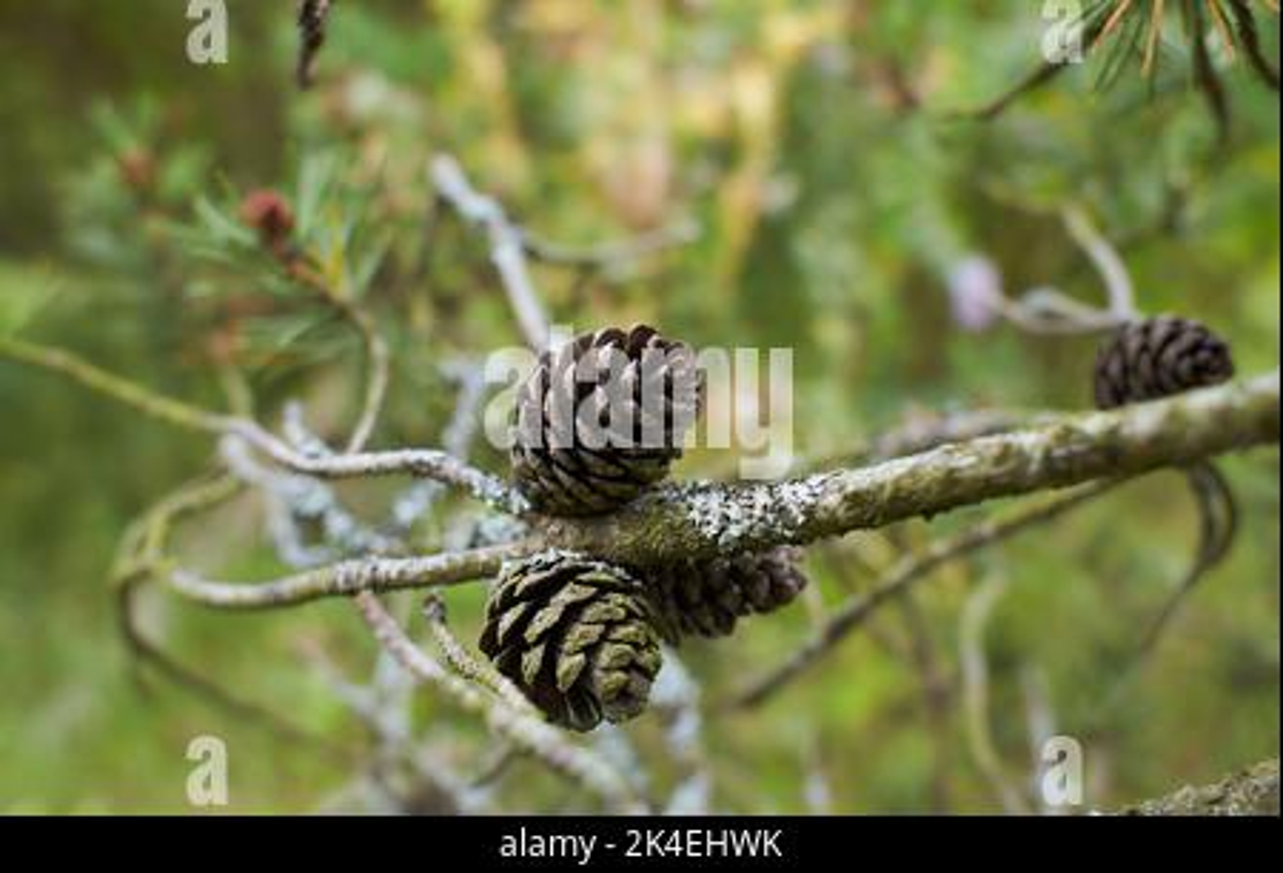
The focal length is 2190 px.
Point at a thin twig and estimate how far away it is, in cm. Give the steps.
Position in the image: (352, 577)
Edge pixels: (169, 586), (540, 546)
Size in pixels = sqrt((540 - 169)^2 + (586 - 546)^2) = 373 px
Actual size ≈ 7.5 cm
Distance from the camera = focal length * actual size / size in pixels = 2190 * 7.5 / 373 = 44.0 cm
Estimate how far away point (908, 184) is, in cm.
79.5
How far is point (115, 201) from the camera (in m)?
0.734
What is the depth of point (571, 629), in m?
0.409
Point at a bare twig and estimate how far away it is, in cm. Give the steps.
Position in the image: (905, 586)
Edge pixels: (734, 700), (1116, 483)
Size in pixels = sqrt((1116 - 734)^2 + (700 - 483)^2) = 439 px
Actual size ≈ 11.0 cm
Distance from the camera = focal length * actual size / size in pixels = 2190 * 11.0 / 439 = 54.9 cm
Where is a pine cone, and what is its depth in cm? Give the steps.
Position in the image: (603, 420)
Edge pixels: (528, 497), (679, 343)
Size in pixels = sqrt((679 - 528)^2 + (497 - 343)^2) = 216 px
Actual size ≈ 4.1 cm
Distance from the camera = focal length * actual size / size in pixels = 2190 * 4.1 / 216 = 41.6 cm
